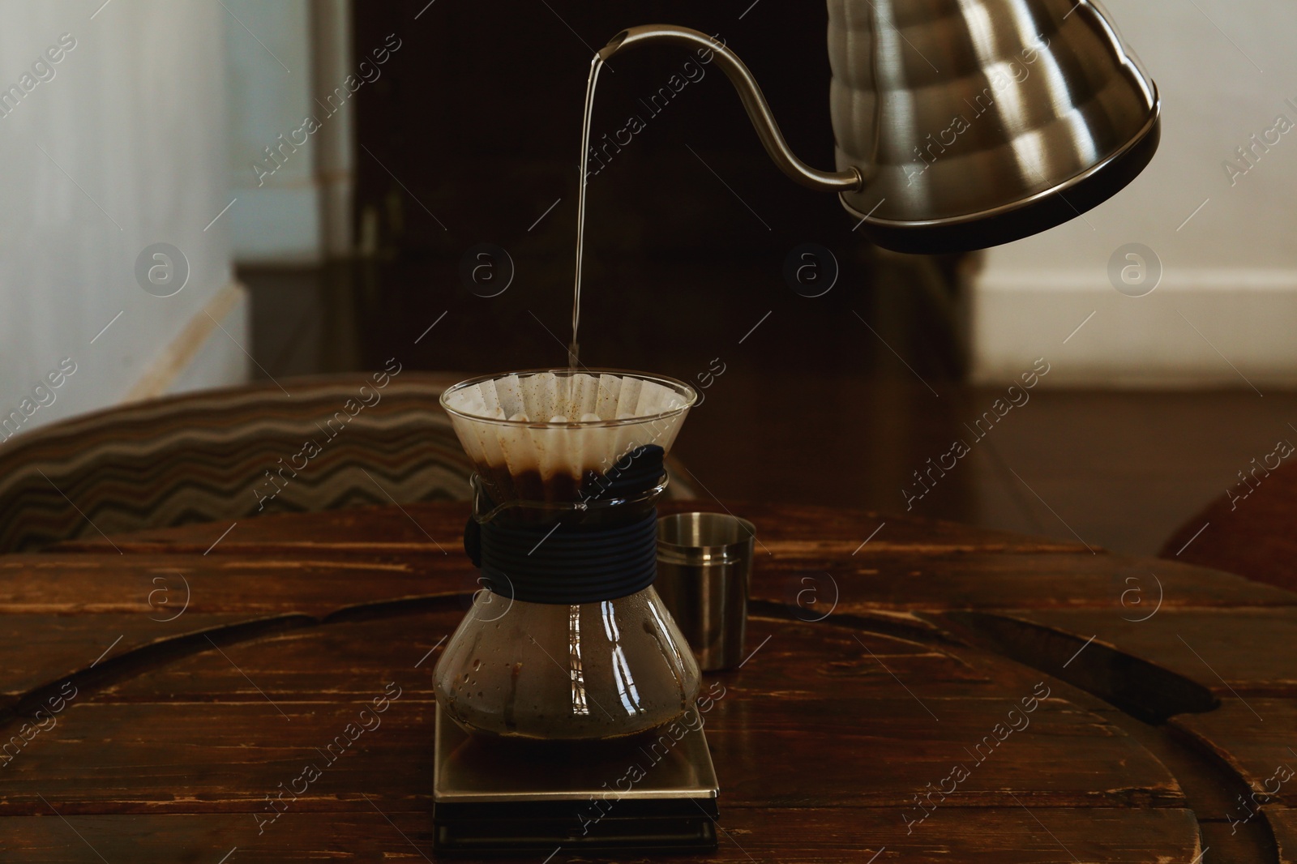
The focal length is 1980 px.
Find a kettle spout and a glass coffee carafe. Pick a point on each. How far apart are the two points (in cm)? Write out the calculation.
Kettle spout: at (746, 97), depth ~ 101.3 cm
Glass coffee carafe: at (566, 557), depth ~ 95.8 cm
Difference in the image plane ~ 24.8 cm
Depth difference = 101.3 - 95.8 = 5.5 cm
Distance = sqrt(difference in the image plane**2 + depth difference**2) = sqrt(24.8**2 + 5.5**2) = 25.4 cm
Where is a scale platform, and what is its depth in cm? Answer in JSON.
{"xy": [572, 794], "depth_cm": 94.5}
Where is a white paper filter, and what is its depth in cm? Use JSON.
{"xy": [563, 421], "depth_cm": 92.6}
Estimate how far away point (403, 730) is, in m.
1.066
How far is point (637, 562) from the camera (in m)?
0.981
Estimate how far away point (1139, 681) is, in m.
1.170
